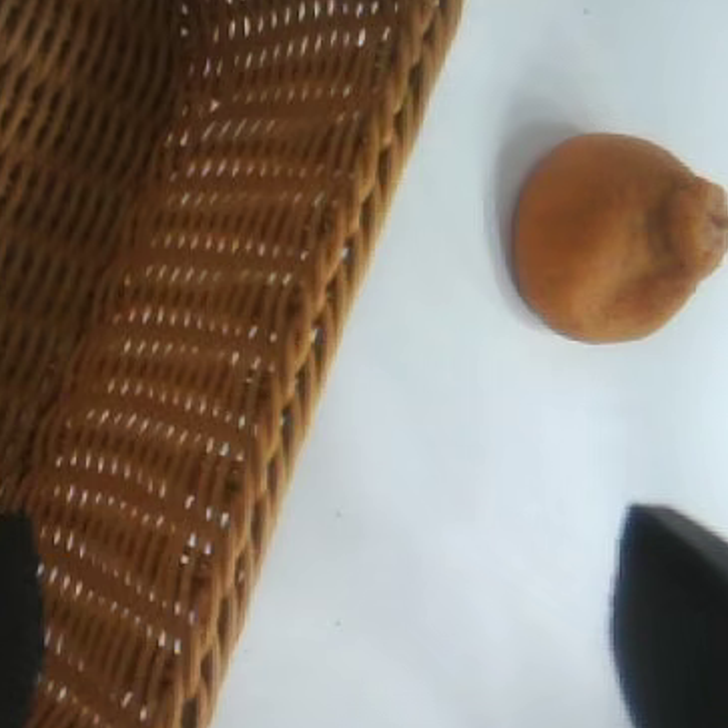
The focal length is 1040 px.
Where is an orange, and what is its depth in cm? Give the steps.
Location: (612, 239)
Edge pixels: (549, 328), (669, 152)
Size in the image = sqrt((669 - 549)**2 + (328 - 152)**2) = 213 px
True size ~ 8.3 cm
Distance = focal length * true size / size in the image = 1040 * 8.3 / 213 = 40.5 cm
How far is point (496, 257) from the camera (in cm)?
42.1
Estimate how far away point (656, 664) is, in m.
0.11
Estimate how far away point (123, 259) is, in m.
0.30
